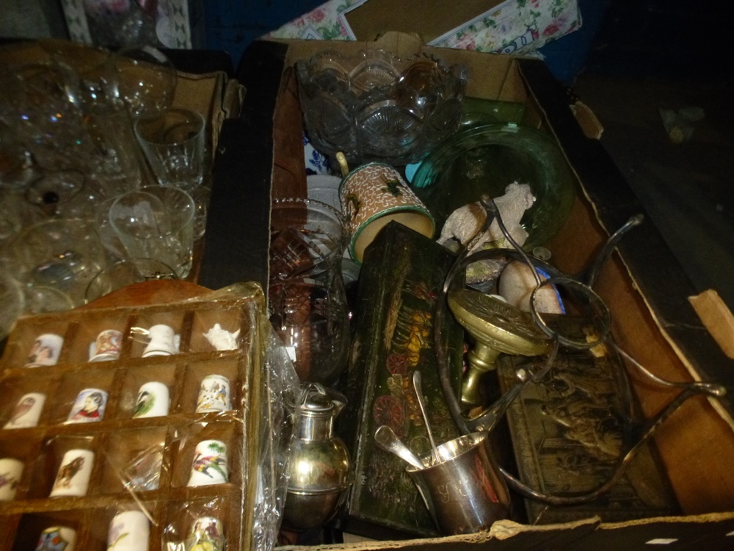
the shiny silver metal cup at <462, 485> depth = 38.2 cm
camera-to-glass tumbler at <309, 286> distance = 48.1 cm
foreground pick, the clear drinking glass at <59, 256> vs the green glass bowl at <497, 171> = the clear drinking glass
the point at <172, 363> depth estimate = 32.8 cm
